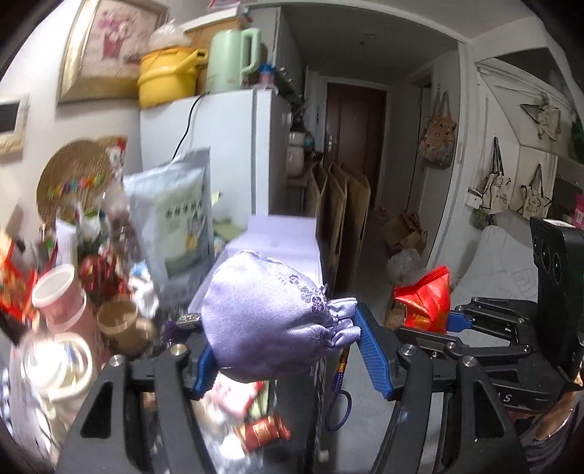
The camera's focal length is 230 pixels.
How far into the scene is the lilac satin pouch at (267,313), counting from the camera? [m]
About 0.08 m from the camera.
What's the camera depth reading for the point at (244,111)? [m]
0.56 m.
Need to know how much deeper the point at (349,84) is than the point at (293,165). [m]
About 1.21 m.
